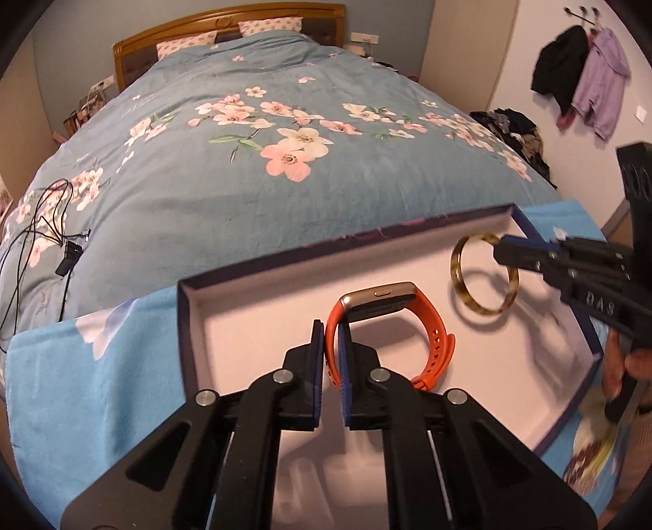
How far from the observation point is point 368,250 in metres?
0.167

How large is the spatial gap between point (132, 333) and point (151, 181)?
0.857 ft

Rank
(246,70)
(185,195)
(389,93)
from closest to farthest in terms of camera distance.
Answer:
1. (185,195)
2. (389,93)
3. (246,70)

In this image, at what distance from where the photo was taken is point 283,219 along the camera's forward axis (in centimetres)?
30.6

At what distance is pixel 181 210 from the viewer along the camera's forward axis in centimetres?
27.4

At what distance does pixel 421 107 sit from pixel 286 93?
0.448 meters

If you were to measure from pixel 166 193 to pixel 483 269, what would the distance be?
1.234 feet

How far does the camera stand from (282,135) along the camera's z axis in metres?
0.370

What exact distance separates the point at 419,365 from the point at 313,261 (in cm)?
9.2

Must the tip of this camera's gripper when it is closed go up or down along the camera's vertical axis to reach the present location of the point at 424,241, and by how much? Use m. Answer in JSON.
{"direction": "up", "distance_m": 0.051}

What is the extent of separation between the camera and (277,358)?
0.136 meters

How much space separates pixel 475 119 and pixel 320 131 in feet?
4.705

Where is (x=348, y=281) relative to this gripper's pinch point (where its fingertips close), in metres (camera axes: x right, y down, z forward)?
(0.013, -0.023, 0.038)

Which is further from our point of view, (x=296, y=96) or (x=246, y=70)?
(x=246, y=70)

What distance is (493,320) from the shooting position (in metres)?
0.160

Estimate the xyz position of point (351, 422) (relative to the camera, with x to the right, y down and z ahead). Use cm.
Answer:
(0.7, 4.7, 6.4)

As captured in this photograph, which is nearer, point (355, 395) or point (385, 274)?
point (355, 395)

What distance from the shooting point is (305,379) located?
0.078m

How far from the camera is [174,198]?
0.905ft

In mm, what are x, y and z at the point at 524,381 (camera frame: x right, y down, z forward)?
(148, 90, 131)

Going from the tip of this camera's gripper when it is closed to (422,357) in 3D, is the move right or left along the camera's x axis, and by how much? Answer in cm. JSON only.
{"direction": "right", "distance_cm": 5.9}

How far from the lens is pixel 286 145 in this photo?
0.355m

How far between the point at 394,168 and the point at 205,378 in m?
0.374

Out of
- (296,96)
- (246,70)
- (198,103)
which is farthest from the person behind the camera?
(246,70)

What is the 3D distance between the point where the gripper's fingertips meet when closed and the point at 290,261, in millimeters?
46

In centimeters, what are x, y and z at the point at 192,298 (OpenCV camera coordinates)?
(-8.3, 2.1, 13.5)

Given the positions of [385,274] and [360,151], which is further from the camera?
[360,151]
